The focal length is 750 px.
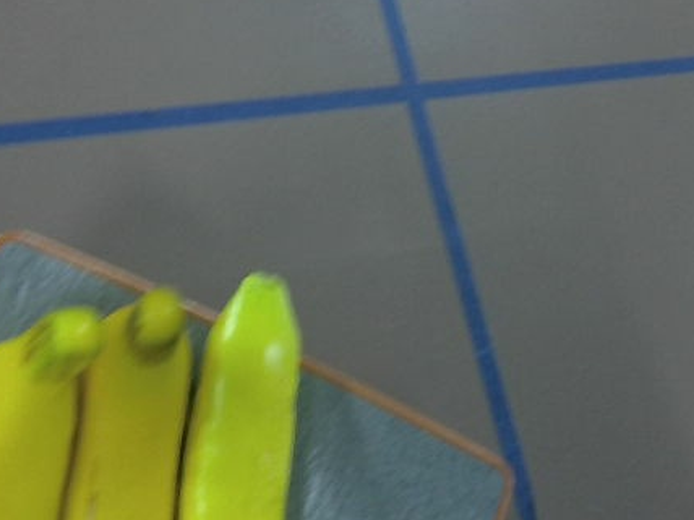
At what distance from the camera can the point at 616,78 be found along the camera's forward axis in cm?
43.7

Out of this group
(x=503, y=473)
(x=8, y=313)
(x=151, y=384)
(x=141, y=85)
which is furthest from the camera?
(x=141, y=85)

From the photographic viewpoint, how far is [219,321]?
0.827 feet

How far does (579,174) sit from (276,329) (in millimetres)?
233

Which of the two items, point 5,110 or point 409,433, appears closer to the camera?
point 409,433

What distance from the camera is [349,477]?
0.280m

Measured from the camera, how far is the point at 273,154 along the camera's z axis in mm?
364

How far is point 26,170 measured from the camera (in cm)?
33.0

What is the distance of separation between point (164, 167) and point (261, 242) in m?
0.057

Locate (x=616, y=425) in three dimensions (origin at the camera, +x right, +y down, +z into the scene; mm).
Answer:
(134, 82, 376)

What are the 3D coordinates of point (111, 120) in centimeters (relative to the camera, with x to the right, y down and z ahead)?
(-10.9, -6.5, 34.6)

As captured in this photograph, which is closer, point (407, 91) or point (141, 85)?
point (141, 85)

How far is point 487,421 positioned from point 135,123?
0.217 m

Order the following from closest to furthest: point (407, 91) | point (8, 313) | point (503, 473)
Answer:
point (8, 313) < point (503, 473) < point (407, 91)

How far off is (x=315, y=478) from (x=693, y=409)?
0.728ft

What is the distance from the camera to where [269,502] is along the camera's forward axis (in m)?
0.246

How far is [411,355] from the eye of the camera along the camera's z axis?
1.169 feet

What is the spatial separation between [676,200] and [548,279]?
10.0cm

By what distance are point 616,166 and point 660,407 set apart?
0.434ft

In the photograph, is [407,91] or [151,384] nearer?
[151,384]

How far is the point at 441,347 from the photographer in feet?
1.186

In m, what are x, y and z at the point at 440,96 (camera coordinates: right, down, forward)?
(0.050, -0.087, 0.400)

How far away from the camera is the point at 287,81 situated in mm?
377
